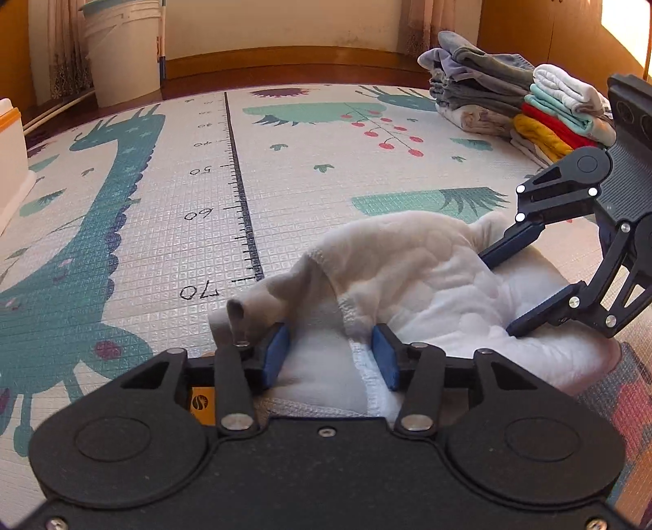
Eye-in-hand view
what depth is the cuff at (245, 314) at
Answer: about 14.7 centimetres
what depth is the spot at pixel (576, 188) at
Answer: about 16.3 centimetres
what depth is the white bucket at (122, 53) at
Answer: about 71.0 centimetres
